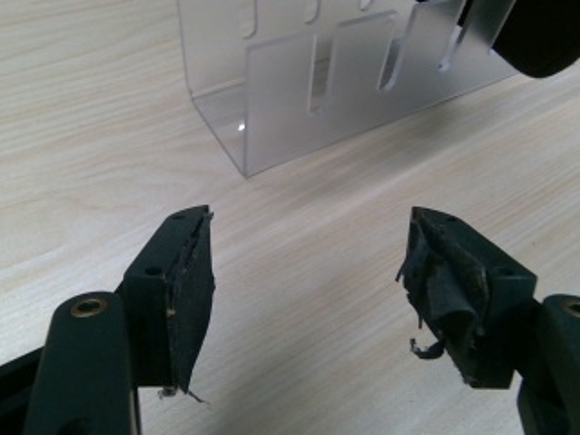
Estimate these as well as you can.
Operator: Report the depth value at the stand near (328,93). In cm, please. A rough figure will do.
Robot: 18cm
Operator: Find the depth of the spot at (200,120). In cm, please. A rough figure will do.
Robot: 21cm
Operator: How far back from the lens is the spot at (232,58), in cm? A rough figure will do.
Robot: 21cm
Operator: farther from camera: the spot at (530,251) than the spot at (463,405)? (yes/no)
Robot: Yes
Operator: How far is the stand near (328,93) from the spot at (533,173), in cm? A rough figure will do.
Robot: 12cm
